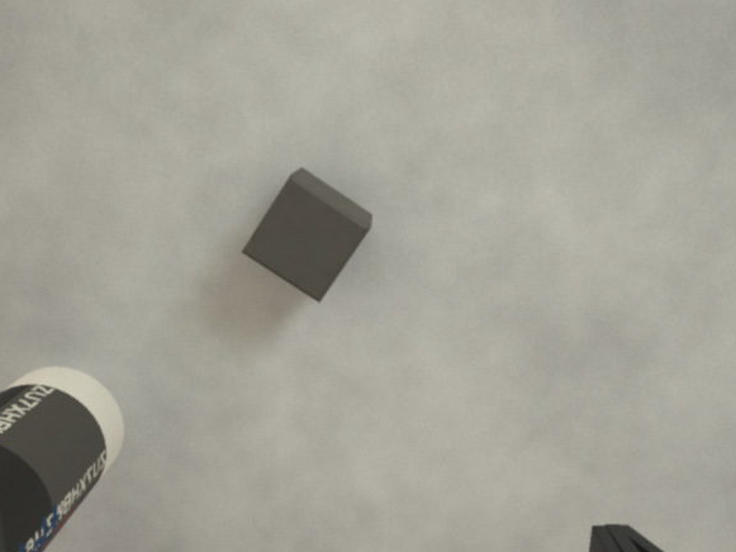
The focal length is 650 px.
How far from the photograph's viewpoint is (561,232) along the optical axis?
0.670 feet

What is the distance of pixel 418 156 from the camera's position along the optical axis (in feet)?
0.654

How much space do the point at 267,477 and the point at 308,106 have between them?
127 mm

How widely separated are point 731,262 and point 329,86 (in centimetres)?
13.6

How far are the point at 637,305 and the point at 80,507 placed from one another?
0.205 m

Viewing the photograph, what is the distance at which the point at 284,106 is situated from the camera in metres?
0.197

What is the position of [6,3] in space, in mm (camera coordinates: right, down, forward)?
(-108, -81, 192)

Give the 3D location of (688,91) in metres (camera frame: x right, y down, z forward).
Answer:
(0.095, -0.054, 0.193)

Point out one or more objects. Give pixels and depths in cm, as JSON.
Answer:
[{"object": "cube", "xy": [308, 234], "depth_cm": 17.9}]

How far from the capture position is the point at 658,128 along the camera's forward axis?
0.642 ft

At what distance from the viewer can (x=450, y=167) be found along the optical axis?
0.656ft

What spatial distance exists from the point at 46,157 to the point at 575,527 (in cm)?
21.6

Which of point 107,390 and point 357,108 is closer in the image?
point 357,108

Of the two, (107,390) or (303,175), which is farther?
(107,390)

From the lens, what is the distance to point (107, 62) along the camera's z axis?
19.5 cm

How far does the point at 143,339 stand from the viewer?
216 millimetres

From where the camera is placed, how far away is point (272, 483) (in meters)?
0.228
